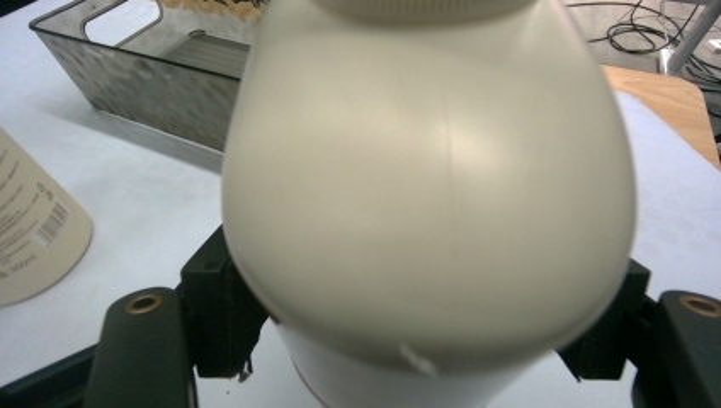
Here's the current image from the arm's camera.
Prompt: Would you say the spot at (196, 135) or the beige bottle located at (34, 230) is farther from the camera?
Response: My answer is the spot at (196, 135).

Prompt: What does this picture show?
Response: It shows a close-up of a smooth beige bottle between two black gripper jaws, with a basket and another container on the white surface around it.

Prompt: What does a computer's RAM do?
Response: Temporarily holds data in use

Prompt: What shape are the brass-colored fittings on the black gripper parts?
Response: Round, like rings

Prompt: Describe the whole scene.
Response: A beige bottle is held between the black jaws of a gripper above a table with a white covering. To the left there's another beige container with printed text and a barcode, and behind it a gray basket with a cut-out handle. Dark cables lie on the floor in the background at the top right.

